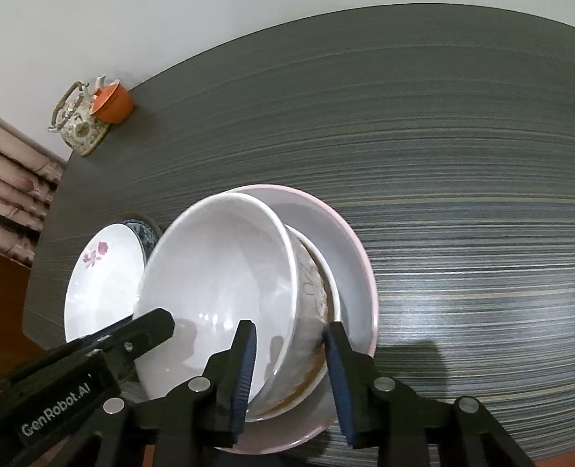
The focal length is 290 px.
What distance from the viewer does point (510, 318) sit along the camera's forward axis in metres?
0.152

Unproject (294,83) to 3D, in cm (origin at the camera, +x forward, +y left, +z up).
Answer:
(31.7, -0.8, 18.3)

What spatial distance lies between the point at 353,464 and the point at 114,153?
562mm

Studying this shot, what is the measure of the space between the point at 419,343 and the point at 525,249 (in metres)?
0.112

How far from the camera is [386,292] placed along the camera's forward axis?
7.67 inches

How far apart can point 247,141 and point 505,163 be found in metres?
0.261

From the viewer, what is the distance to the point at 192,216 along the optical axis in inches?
6.26

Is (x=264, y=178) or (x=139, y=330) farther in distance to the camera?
(x=264, y=178)

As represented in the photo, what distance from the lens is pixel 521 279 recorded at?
0.157m

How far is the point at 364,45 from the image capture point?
11.99 inches

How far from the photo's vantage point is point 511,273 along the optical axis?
0.533ft

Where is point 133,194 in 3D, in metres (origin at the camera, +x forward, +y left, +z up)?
(0.358, 0.214, 0.058)

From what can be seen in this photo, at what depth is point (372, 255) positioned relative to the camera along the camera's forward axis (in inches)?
8.23

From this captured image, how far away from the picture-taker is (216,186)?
297 mm

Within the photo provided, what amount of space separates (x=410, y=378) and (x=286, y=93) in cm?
31.7

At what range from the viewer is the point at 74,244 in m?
0.392

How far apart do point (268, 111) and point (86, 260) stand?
11.45 inches

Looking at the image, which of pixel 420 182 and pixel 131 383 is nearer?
pixel 420 182

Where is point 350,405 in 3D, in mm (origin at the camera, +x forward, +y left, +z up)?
(68, -18, -48)

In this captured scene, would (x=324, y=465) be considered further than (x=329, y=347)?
Yes

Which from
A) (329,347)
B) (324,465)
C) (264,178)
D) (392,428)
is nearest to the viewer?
(392,428)

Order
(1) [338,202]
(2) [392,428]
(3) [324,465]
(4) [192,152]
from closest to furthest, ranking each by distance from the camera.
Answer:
(2) [392,428] < (3) [324,465] < (1) [338,202] < (4) [192,152]

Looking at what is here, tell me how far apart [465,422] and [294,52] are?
1.400ft
